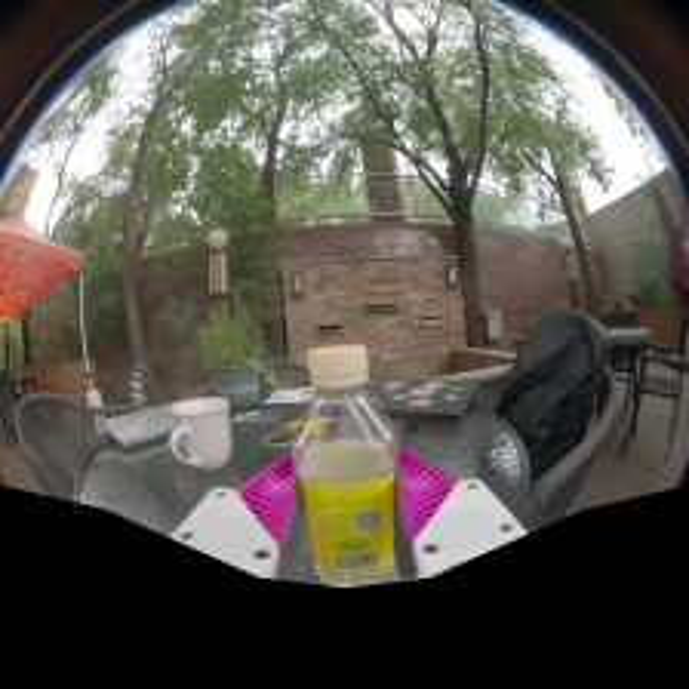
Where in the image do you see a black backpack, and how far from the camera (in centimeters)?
(555, 386), 42.0 centimeters

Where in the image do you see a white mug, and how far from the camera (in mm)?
(201, 435), 302 mm

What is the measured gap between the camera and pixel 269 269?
9.789 ft

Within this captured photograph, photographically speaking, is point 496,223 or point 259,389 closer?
point 259,389

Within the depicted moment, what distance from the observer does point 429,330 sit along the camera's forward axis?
378.7 centimetres

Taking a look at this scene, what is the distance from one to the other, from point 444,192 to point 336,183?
1.653 m

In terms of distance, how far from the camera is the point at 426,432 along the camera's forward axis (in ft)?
1.330

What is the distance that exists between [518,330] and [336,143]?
432.8cm

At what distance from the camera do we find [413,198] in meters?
3.659

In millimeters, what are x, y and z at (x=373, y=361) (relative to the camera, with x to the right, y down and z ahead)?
(378, 253, 3686)

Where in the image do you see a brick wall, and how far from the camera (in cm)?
(370, 299), 364.4 cm

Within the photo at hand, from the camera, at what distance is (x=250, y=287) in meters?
2.952

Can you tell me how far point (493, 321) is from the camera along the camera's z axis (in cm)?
387.4

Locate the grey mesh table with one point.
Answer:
(139, 484)

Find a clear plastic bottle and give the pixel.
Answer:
(346, 478)

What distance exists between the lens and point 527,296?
3.984 meters

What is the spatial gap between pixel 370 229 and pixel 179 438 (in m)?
3.801

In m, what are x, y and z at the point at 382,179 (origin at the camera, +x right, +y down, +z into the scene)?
(0.564, -2.507, 3.561)

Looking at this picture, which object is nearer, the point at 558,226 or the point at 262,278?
the point at 262,278

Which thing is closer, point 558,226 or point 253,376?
point 253,376

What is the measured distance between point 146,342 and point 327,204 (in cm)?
322.3

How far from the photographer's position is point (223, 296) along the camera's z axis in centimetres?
258.9
